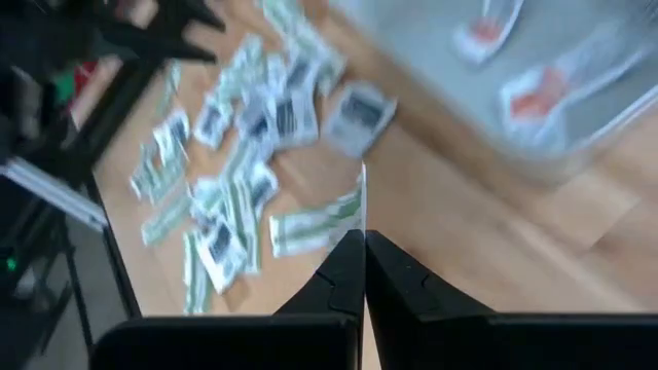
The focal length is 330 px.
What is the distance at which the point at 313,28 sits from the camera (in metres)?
0.33

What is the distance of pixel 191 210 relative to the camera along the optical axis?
0.35 metres

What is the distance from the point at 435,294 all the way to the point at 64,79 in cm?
23.0

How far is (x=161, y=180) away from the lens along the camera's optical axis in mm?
389

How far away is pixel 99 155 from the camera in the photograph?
48.3cm

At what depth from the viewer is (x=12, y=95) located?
0.16m

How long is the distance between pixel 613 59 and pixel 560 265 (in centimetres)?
11.9

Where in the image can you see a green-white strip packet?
(361, 201)

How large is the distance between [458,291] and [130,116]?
20.88 inches

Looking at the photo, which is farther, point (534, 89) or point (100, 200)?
point (100, 200)

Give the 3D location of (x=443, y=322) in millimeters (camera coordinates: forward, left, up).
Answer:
(47, -16, -20)

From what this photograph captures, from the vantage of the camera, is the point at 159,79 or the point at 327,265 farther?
the point at 159,79

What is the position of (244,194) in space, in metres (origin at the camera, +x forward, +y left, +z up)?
(0.301, 0.082, -0.009)

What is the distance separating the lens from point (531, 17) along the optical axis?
21.8 cm

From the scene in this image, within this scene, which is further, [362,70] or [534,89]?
[362,70]

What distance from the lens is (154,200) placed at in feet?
1.27

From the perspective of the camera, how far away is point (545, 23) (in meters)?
0.21

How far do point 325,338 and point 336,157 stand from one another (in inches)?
9.53
